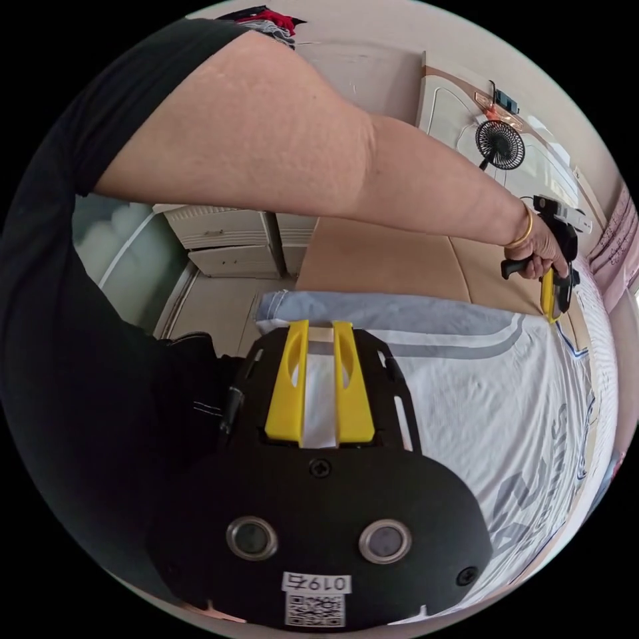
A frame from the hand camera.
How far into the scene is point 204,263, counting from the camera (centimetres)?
98.8 cm or so.
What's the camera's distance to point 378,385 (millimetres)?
Roughly 77 mm.
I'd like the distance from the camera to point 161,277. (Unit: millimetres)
Its depth is about 899 mm.
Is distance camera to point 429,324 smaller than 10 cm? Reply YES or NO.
NO.
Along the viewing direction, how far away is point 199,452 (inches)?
Roughly 6.6 in from the viewpoint.
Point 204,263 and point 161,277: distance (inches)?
About 12.1 in.
